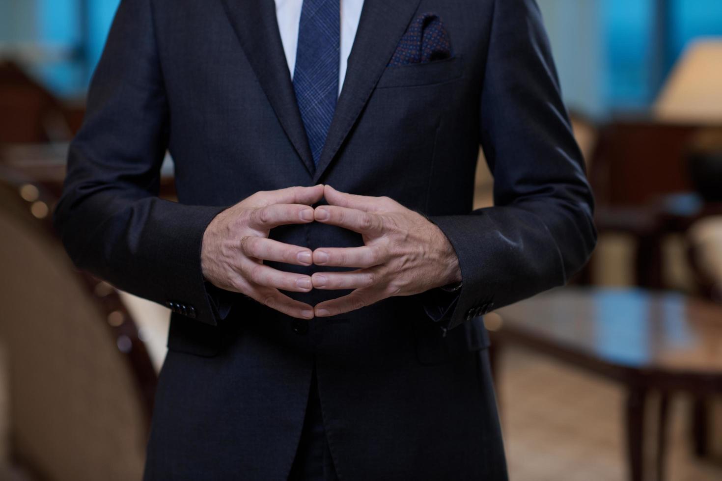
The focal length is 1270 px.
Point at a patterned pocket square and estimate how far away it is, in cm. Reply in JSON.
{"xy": [423, 41], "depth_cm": 163.5}
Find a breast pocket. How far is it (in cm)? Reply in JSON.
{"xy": [422, 73], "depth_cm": 161.8}
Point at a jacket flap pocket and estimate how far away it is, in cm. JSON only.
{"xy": [193, 336], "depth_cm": 165.3}
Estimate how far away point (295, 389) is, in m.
1.60
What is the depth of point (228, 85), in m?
1.63
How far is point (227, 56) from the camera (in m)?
1.64
